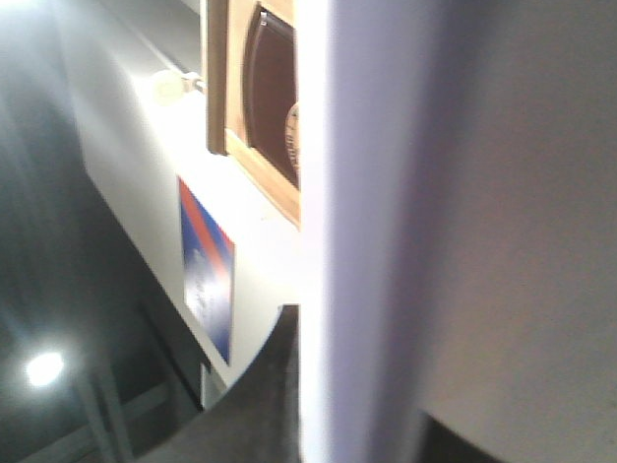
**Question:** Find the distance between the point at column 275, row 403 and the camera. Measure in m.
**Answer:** 0.075 m

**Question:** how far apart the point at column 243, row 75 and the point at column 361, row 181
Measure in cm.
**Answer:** 94.8 cm

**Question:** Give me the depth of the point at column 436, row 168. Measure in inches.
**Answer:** 2.9 in

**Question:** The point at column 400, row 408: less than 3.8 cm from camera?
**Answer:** no

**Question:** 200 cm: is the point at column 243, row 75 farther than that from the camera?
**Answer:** no

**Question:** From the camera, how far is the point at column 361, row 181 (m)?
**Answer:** 0.063 m

